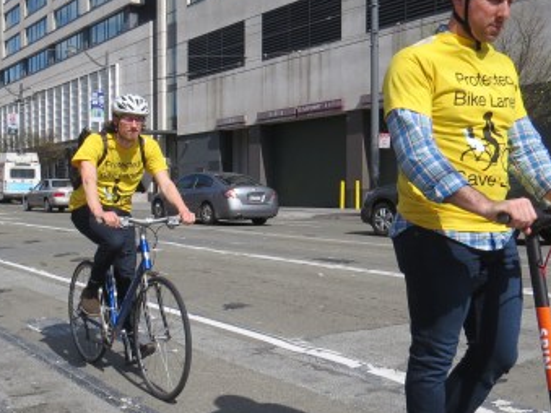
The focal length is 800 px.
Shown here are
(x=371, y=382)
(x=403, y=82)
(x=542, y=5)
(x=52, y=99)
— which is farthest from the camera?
(x=52, y=99)

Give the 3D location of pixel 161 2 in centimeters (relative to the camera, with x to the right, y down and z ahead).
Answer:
(-670, -1195, 4660)

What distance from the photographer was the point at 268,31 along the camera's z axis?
37625 millimetres

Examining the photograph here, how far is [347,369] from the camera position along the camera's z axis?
17.4ft

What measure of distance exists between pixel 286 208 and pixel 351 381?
30029 mm

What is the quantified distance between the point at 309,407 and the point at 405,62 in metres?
2.44

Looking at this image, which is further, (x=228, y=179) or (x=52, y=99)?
(x=52, y=99)

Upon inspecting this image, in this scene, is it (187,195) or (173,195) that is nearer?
(173,195)

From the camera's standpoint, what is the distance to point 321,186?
3562cm

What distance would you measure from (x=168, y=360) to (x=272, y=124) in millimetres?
33756

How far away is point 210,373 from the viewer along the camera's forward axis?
17.2 ft

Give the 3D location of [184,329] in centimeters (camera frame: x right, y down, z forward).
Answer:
(-54, 73, 467)

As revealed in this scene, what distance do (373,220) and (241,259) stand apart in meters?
6.55

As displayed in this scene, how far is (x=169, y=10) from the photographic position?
4607 cm

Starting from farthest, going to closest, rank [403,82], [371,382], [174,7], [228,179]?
[174,7], [228,179], [371,382], [403,82]

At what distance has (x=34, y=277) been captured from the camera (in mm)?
10117

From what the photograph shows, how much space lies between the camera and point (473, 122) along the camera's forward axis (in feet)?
8.93

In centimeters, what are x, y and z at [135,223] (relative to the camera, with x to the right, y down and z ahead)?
(-88, 11, 496)

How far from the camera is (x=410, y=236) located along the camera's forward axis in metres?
2.78

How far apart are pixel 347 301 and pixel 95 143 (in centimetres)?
368

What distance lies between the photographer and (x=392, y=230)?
9.65 feet

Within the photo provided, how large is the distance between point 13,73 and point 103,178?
248ft

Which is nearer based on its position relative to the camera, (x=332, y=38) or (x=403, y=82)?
(x=403, y=82)
